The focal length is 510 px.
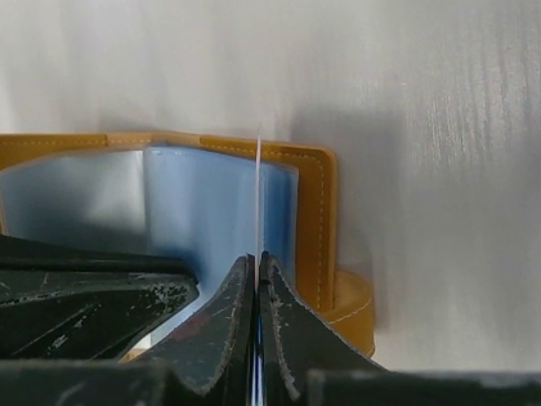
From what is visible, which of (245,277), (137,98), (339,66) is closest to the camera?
(245,277)

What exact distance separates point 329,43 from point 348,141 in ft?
0.100

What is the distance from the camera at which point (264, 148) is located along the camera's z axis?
172 millimetres

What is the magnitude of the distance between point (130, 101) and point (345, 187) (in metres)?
0.104

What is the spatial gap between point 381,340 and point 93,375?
5.74 inches

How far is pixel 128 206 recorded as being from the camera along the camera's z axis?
0.202 metres

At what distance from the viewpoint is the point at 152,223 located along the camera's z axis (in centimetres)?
20.2

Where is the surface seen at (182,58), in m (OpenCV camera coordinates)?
(-0.033, -0.054, 0.189)

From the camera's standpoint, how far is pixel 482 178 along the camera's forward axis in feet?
0.446

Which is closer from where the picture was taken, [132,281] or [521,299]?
[521,299]

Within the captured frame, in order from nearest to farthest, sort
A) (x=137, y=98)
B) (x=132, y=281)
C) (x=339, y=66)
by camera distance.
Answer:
(x=339, y=66) < (x=132, y=281) < (x=137, y=98)

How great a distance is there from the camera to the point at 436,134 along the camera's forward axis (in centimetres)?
14.1

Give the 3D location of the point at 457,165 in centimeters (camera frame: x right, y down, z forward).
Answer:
(5.2, -1.0, 13.9)

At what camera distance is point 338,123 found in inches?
6.21

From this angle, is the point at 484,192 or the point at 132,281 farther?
the point at 132,281

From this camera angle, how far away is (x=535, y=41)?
0.398 feet

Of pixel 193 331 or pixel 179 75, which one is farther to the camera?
pixel 179 75

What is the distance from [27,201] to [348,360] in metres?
0.155

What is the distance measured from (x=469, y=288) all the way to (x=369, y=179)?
4.3 centimetres

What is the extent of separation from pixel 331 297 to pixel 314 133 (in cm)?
5.4

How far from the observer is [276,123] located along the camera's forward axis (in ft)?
0.561

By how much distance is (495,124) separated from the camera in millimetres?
131

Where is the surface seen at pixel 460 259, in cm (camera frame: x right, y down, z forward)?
(5.5, 1.6, 14.5)
